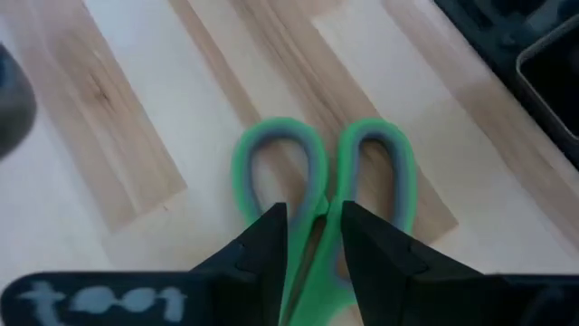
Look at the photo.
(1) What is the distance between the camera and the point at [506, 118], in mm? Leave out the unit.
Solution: 126
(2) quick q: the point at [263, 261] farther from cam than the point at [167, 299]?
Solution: Yes.
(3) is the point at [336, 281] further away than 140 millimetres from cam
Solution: No.
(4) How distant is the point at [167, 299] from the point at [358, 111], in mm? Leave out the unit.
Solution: 111
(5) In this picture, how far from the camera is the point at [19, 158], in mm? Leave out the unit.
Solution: 130
